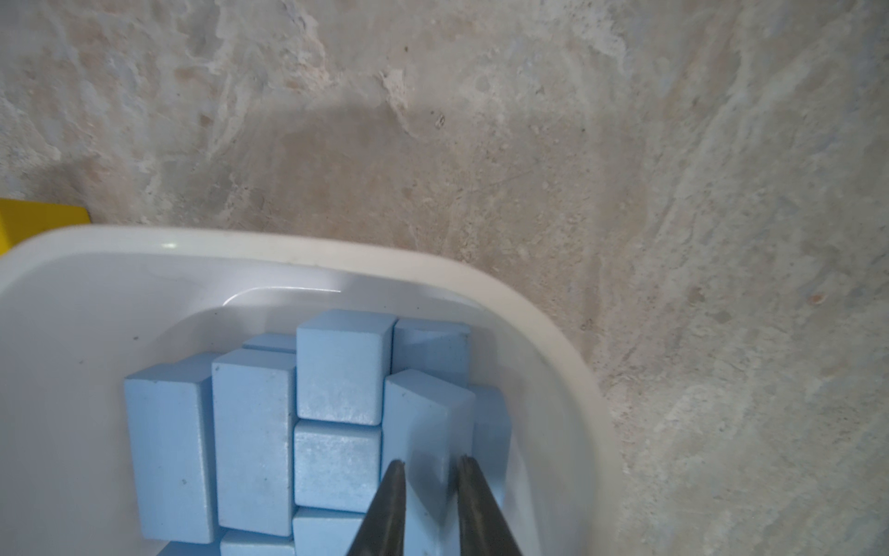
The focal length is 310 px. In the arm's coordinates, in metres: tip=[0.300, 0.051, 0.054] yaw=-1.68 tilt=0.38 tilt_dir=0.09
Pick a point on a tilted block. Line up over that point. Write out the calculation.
Tilted block: pixel (423, 408)
Spot straight below the gripper: (433, 473)
Offset right in the picture ≈ -0.004 m
Offset up in the picture ≈ 0.018 m
Picture right, in the arm's axes = (cos(yaw), sin(yaw)) = (cos(-1.68), sin(-1.68)) = (-0.109, -0.994)
Picture up, in the arm's axes = (-sin(yaw), cos(yaw)) = (0.994, -0.109)
Move = offset right · picture right + offset up · picture up = -0.004 · (-0.109, -0.994) + 0.018 · (0.994, -0.109) = (0.018, 0.002) m
New position = tip + move = (0.300, 0.051) + (0.018, 0.002) = (0.318, 0.053) m
Length of the move = √(0.018² + 0.002²) = 0.018 m
Lined up before moving (within 0.02 m)? 0.018 < 0.02, so yes
